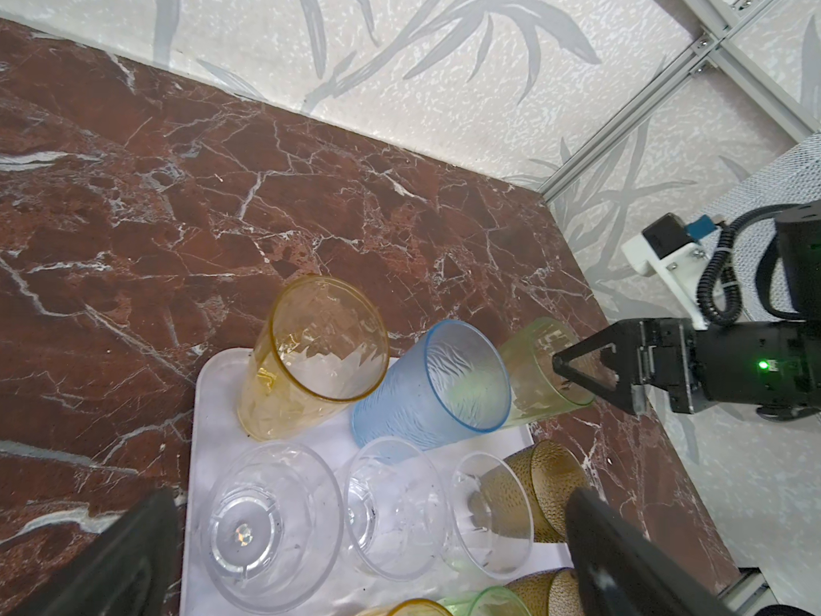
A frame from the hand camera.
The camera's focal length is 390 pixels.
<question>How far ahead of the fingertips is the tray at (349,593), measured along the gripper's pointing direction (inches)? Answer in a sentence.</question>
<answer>I'd say 4.4 inches.</answer>
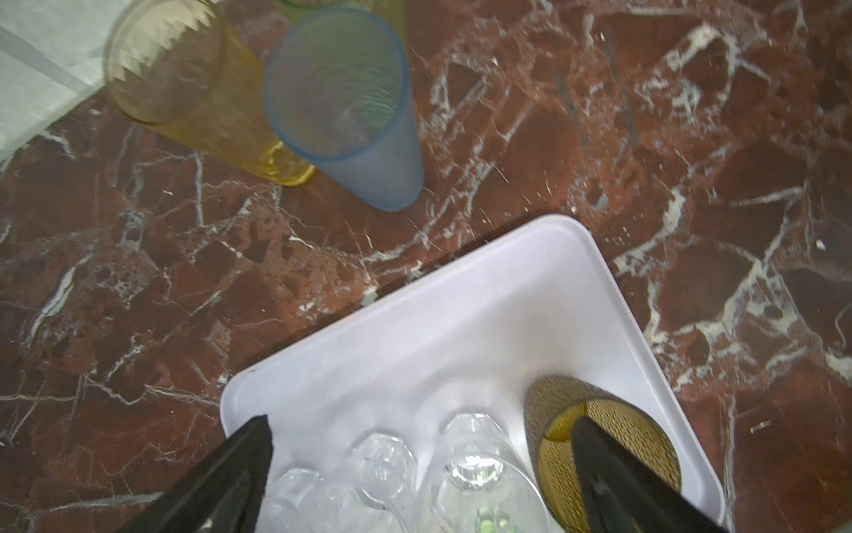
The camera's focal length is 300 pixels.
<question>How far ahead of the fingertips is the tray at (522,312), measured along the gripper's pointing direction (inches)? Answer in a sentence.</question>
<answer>I'd say 6.5 inches.</answer>
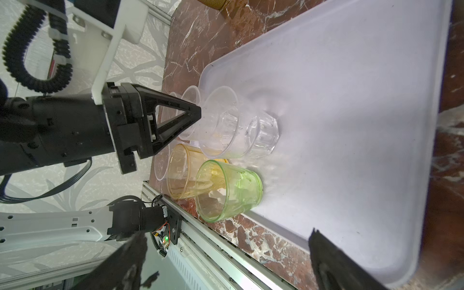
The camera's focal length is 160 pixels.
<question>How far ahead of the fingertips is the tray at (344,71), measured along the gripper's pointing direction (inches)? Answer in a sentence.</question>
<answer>I'd say 5.2 inches.</answer>
